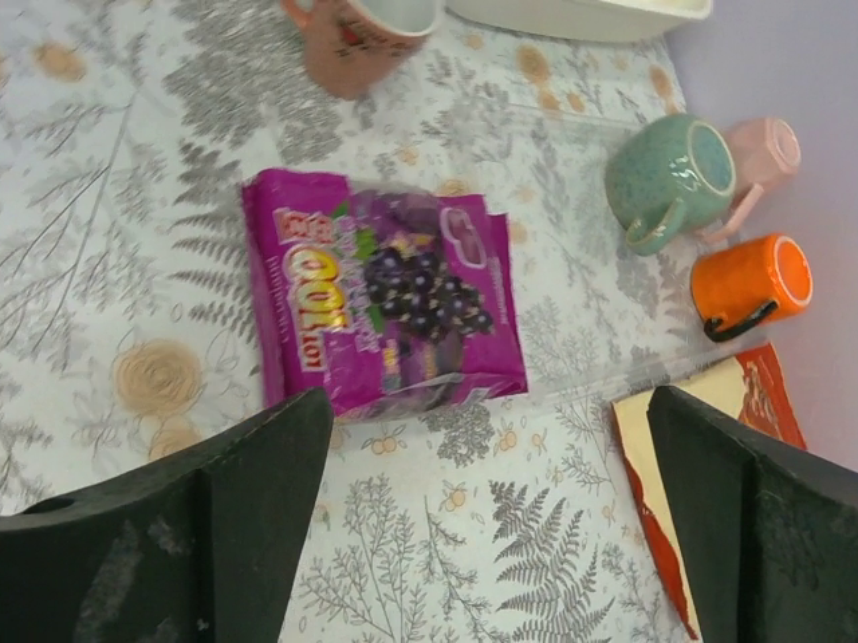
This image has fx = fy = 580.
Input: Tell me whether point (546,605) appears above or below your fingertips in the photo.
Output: In the photo, point (546,605) is below the fingertips.
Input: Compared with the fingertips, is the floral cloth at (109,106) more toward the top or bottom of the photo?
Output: The floral cloth at (109,106) is nearer the top of the photo than the fingertips.
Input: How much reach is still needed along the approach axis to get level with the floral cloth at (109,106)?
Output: 0.21 m ahead.
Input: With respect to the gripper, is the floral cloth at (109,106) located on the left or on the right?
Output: I'd say left.
